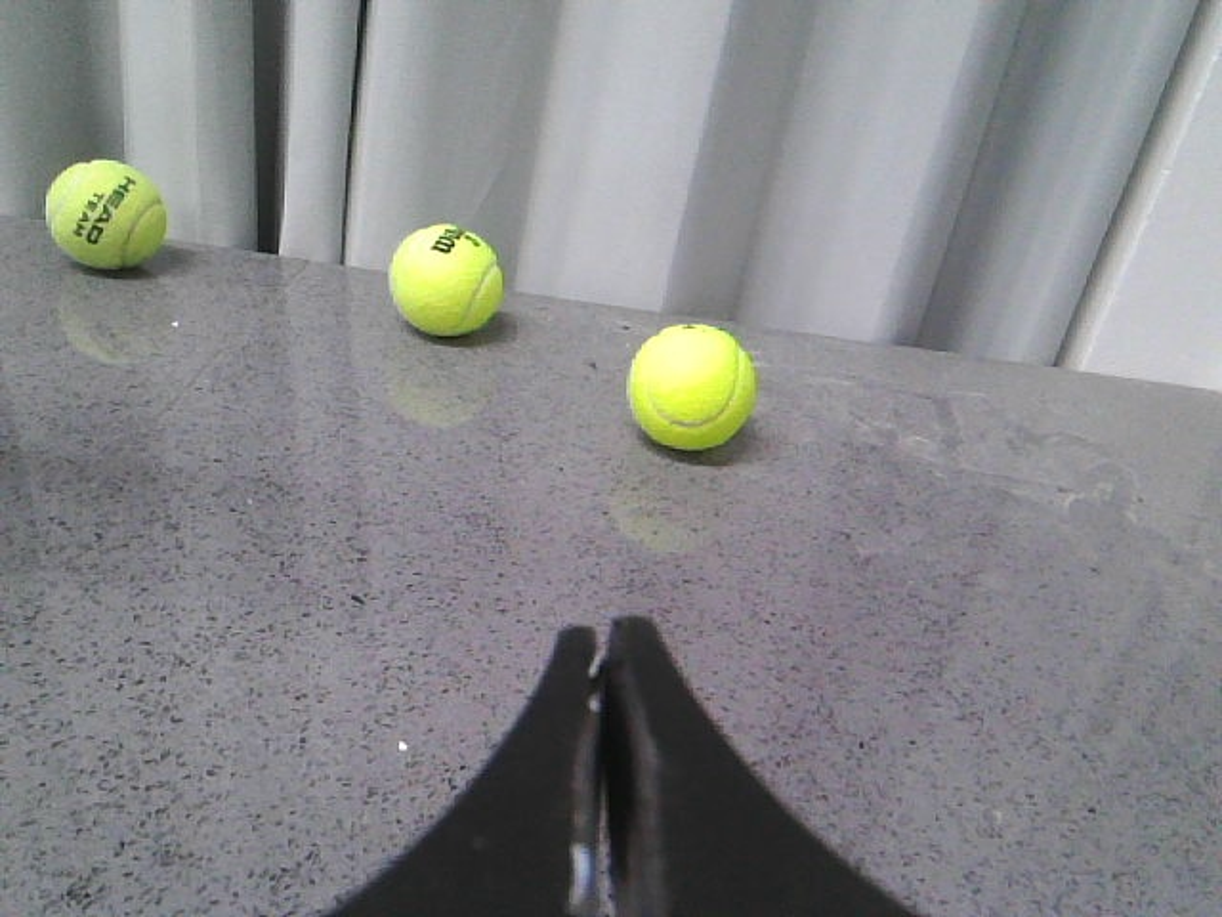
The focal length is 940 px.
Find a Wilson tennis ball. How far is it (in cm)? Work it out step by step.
Location: (104, 205)
Endpoints: (105, 161), (105, 268)
Apparent size = 268 - 161 = 107 px
Actual size ≈ 6.4 cm
Depth = focal length · actual size / apparent size = 940 · 6.4 / 107 = 56.2 cm
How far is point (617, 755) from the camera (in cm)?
9.2
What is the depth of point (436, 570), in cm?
37.9
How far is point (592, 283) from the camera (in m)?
0.688
